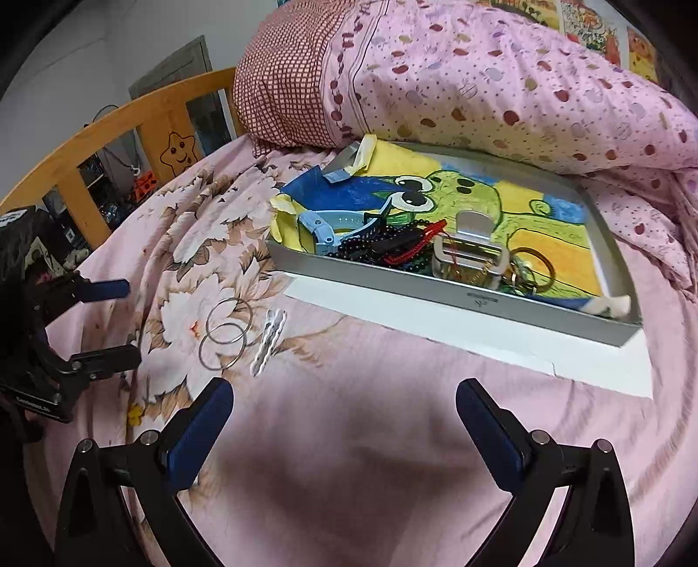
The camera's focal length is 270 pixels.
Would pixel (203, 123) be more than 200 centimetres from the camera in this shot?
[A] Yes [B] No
B
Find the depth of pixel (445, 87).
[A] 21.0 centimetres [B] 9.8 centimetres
A
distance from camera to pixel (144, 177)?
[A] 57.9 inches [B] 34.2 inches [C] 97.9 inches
A
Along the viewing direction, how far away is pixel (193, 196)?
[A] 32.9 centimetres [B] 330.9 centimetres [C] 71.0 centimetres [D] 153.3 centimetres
A
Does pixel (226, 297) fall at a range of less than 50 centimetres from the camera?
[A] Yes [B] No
A
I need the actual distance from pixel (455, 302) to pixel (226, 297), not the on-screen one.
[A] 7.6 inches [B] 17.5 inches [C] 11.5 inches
A
